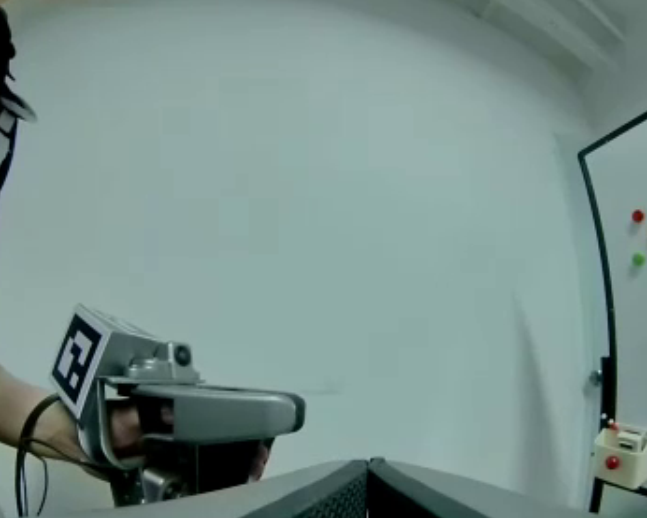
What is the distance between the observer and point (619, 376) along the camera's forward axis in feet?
1.35

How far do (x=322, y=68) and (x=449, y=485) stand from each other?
138.8 centimetres

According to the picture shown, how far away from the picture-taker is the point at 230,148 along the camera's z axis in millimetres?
943

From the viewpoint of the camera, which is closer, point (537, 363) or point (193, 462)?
point (193, 462)

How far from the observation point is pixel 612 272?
48.9 cm

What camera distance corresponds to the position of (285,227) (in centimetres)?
88.9

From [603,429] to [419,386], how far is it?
0.54 meters

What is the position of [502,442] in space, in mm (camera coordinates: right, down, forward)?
(658, 671, 776)

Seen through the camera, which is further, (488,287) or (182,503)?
(488,287)

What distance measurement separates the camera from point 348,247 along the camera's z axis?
2.966 ft

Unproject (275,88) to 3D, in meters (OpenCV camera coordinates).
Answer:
(-0.195, -0.658, 1.057)

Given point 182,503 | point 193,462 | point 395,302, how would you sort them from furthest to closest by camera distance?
point 395,302 → point 193,462 → point 182,503

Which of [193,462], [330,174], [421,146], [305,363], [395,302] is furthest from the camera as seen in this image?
[421,146]

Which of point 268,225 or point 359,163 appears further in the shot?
point 359,163

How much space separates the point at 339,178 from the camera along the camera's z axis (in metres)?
0.98

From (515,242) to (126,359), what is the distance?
1303 millimetres

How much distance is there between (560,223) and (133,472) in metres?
1.72

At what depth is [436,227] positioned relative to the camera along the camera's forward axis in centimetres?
99.0

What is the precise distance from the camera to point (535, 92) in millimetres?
1518

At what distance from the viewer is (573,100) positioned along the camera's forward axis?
1694 millimetres

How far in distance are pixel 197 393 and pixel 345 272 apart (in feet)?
2.43

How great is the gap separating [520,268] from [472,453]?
0.78 metres

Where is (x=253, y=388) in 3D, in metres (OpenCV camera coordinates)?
(-0.204, 0.349, 0.729)
